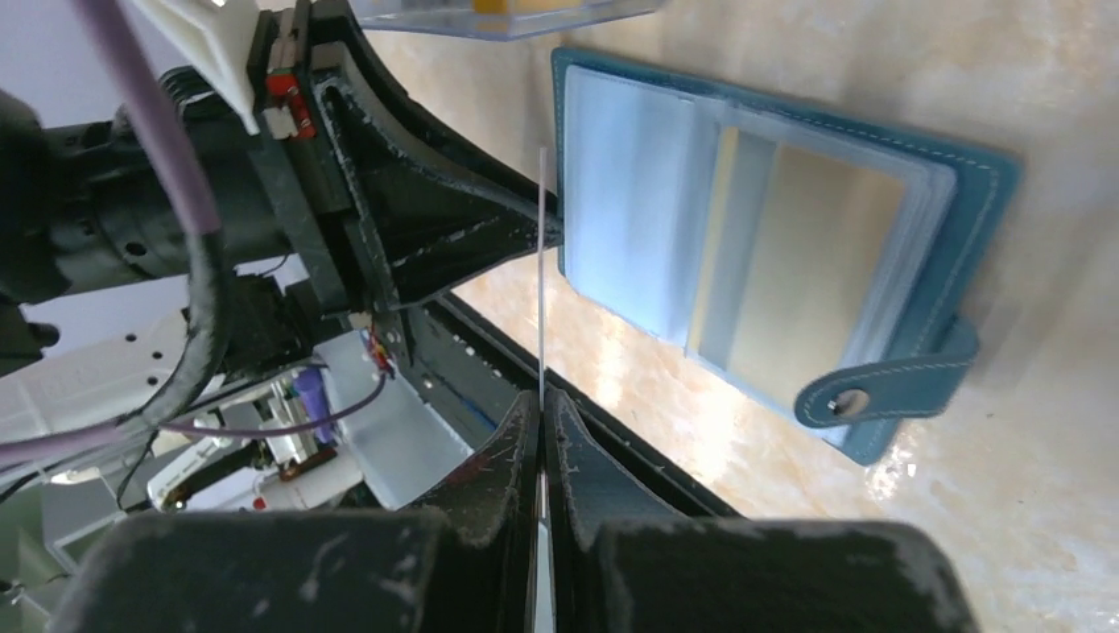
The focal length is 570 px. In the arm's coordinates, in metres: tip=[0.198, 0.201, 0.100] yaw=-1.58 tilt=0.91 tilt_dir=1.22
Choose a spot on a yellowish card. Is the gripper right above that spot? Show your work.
Yellowish card: pixel (825, 271)
Going straight down, the gripper lands at: (749, 286)
Error right in the image: about 0.023 m
Error up in the image: about 0.016 m
Image right, in the arm's axes = (cos(yaw), sin(yaw)) = (cos(-1.58), sin(-1.58)) = (-0.009, -1.000)
Image up, in the arm's axes = (-sin(yaw), cos(yaw)) = (1.000, -0.009)
Move = error right * image right + error up * image up = 0.023 * (-0.009, -1.000) + 0.016 * (1.000, -0.009) = (0.016, -0.023) m
New position = tip + move = (0.198, 0.201) + (0.016, -0.023) = (0.214, 0.178) m
Length of the move = sqrt(0.016^2 + (-0.023)^2) = 0.028 m
Lined up (within 0.02 m)? 0.028 >= 0.02, so no
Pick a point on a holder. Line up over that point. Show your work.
Holder: pixel (634, 198)
Going straight down, the gripper lands at: (749, 286)
Error right in the image: about -0.049 m
Error up in the image: about 0.019 m
Image right, in the arm's axes = (cos(yaw), sin(yaw)) = (cos(-1.58), sin(-1.58)) = (-0.009, -1.000)
Image up, in the arm's axes = (-sin(yaw), cos(yaw)) = (1.000, -0.009)
Move = error right * image right + error up * image up = -0.049 * (-0.009, -1.000) + 0.019 * (1.000, -0.009) = (0.019, 0.049) m
New position = tip + move = (0.198, 0.201) + (0.019, 0.049) = (0.217, 0.250) m
Length of the move = sqrt(0.019^2 + 0.049^2) = 0.053 m
Lined up to begin with (within 0.02 m)? 0.053 >= 0.02, so no
